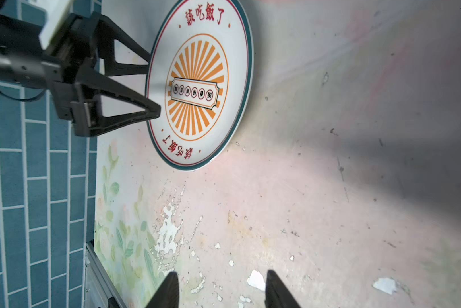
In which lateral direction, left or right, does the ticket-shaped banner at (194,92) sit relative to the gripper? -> left
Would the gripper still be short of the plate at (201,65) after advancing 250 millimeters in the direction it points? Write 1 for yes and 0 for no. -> 0
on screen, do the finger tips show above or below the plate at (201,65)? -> below
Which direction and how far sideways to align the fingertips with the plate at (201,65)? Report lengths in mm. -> left by 18 millimeters
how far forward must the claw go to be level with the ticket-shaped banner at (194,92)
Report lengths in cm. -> ~17.6 centimeters
